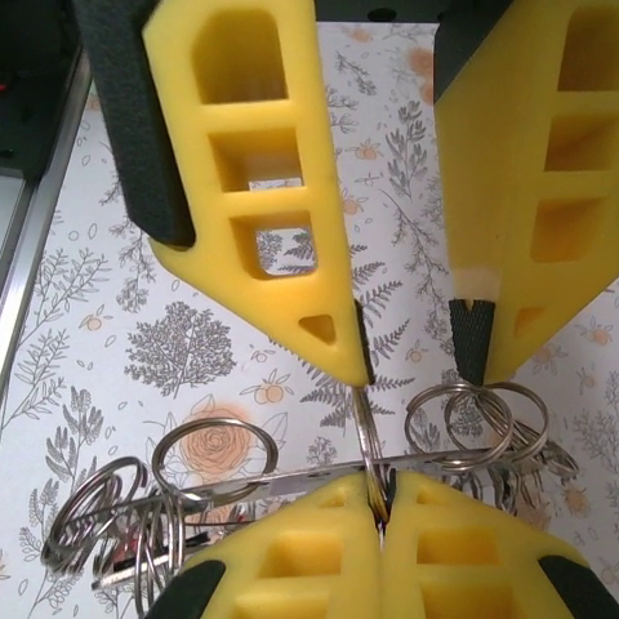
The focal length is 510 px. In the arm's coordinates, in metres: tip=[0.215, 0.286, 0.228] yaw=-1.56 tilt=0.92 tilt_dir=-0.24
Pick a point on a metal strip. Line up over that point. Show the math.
Metal strip: pixel (27, 239)
Where the gripper would land: (258, 534)
Offset right in the picture ≈ -0.154 m
Offset up in the picture ≈ 0.168 m
Picture right, in the arm's axes = (cos(yaw), sin(yaw)) = (cos(-1.56), sin(-1.56)) = (0.011, -1.000)
Picture up, in the arm's axes = (-sin(yaw), cos(yaw)) = (1.000, 0.011)
Move = offset right × picture right + offset up × picture up = -0.154 × (0.011, -1.000) + 0.168 × (1.000, 0.011) = (0.166, 0.156) m
New position = tip + move = (0.215, 0.286) + (0.166, 0.156) = (0.381, 0.442) m
Length of the move = √(0.166² + 0.156²) = 0.228 m
Lined up before moving (within 0.02 m)? 0.228 ≥ 0.02, so no
